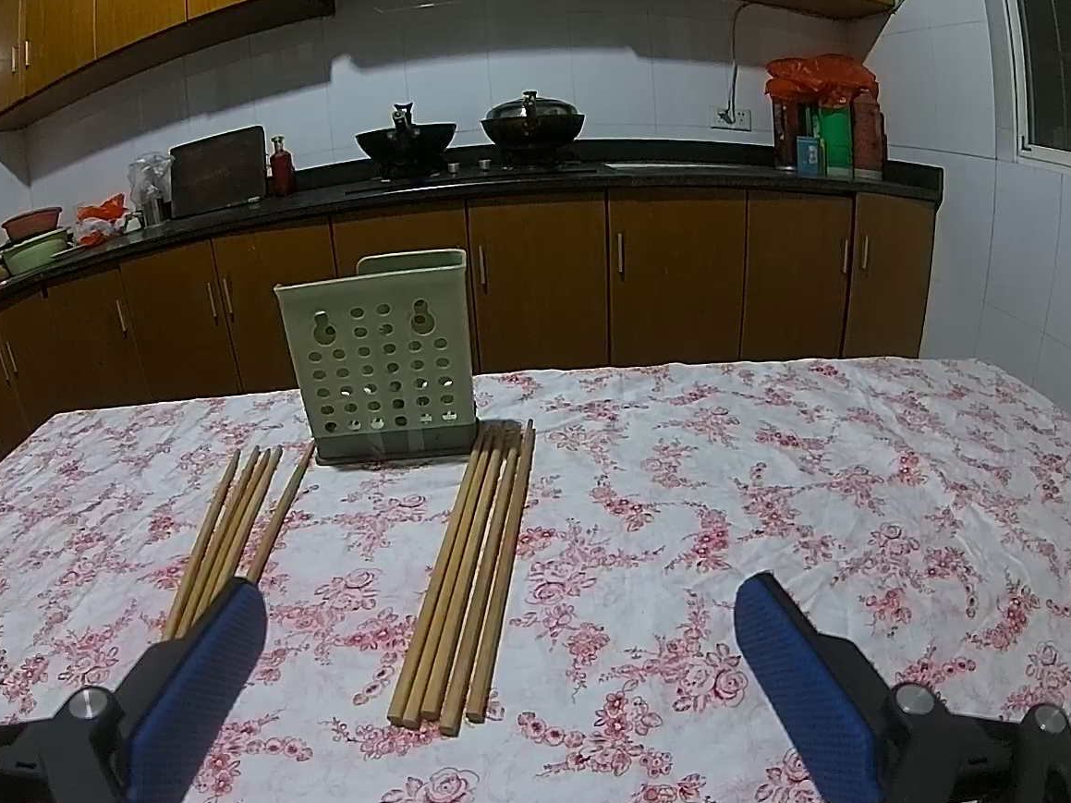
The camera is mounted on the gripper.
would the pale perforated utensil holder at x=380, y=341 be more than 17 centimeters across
Nope.

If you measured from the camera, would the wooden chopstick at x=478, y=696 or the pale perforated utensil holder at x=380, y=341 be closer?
Closer: the wooden chopstick

